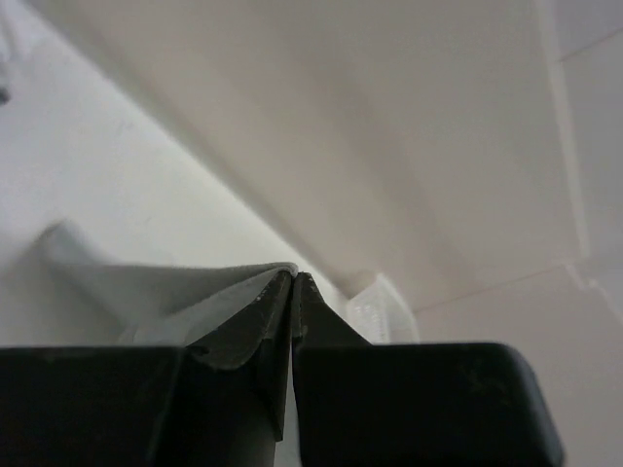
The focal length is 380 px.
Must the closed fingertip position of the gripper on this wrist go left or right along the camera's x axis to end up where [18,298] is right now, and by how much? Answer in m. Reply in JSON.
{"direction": "left", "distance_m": 0.244}

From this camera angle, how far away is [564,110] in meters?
0.595

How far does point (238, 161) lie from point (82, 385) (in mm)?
650

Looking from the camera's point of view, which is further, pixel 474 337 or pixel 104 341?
pixel 474 337

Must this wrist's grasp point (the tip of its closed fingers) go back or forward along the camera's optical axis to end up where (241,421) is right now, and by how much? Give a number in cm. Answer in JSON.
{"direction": "back", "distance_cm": 9.2}

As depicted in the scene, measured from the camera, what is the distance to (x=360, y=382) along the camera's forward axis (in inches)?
1.24

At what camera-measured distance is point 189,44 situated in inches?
19.97

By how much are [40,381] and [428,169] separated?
0.699m

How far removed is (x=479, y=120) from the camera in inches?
23.54

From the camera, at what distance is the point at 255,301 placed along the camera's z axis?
108 millimetres

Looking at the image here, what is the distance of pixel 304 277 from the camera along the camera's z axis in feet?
0.434

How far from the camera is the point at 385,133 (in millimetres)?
615

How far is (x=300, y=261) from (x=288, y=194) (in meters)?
0.167

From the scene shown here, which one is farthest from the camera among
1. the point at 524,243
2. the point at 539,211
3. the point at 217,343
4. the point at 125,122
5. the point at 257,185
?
the point at 524,243

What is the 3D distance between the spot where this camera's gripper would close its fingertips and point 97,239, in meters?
0.346

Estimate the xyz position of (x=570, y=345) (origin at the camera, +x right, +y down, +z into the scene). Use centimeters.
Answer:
(58.0, 23.3, 81.7)

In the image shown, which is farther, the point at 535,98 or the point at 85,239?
the point at 535,98

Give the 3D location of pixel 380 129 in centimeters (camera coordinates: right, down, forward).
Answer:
(12.2, -17.5, 60.9)

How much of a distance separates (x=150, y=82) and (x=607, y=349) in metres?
0.995

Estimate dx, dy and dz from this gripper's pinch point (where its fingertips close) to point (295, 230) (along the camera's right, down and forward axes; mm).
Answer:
(-14, -35, 650)

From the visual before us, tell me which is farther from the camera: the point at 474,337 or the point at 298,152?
the point at 474,337

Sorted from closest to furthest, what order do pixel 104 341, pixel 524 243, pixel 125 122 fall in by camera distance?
pixel 104 341, pixel 125 122, pixel 524 243

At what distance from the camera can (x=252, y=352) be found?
0.071 metres

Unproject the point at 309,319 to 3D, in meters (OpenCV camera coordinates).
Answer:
(0.001, 0.020, 0.093)

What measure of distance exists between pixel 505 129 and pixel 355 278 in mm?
467

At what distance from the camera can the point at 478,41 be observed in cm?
50.8

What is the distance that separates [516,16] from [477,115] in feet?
0.463
